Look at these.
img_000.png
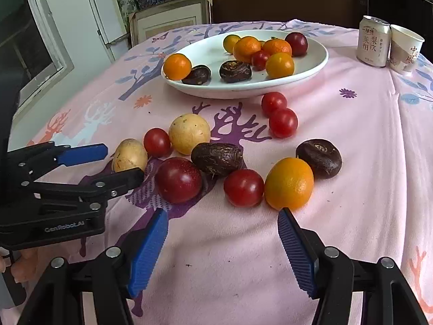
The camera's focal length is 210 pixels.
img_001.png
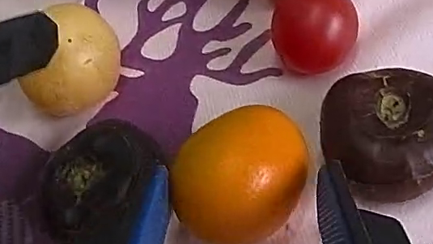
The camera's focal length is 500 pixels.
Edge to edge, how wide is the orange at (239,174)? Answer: 3.8 cm
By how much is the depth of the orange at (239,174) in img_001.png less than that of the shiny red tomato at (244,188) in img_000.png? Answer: 3.1 cm
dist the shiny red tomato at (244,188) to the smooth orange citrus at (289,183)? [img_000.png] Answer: 3.2 cm
